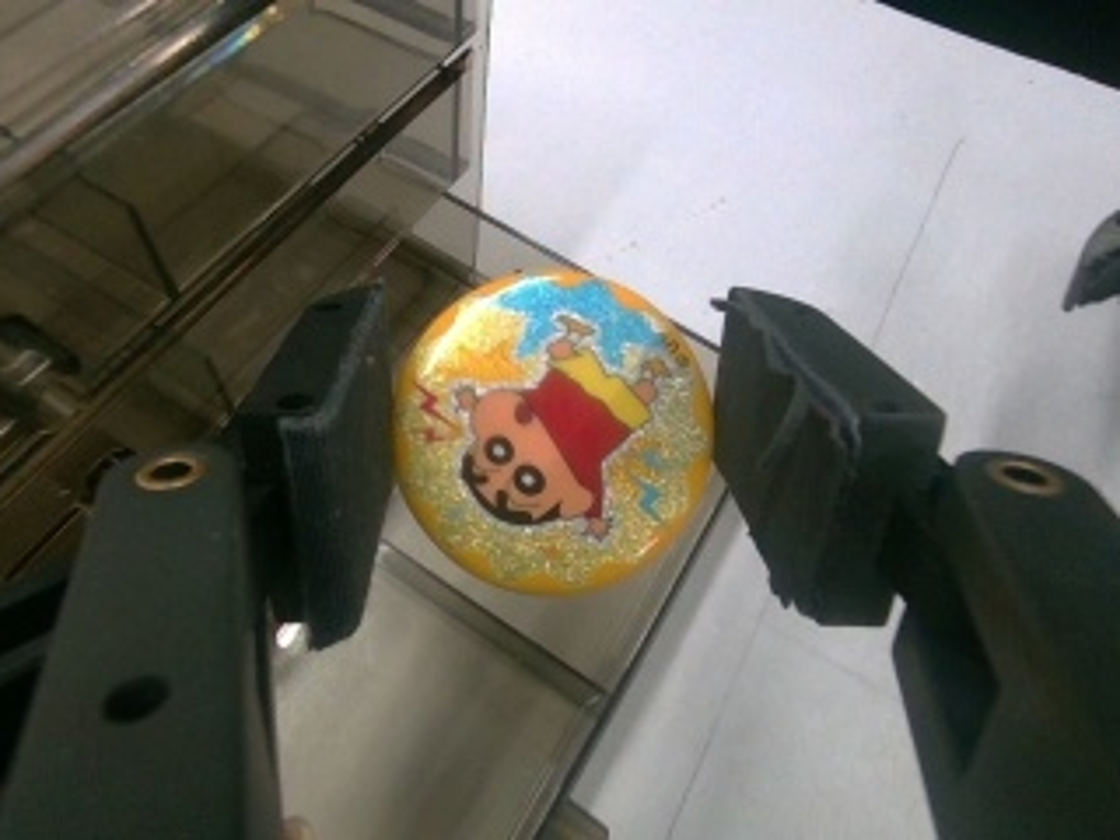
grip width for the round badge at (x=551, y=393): 39 mm
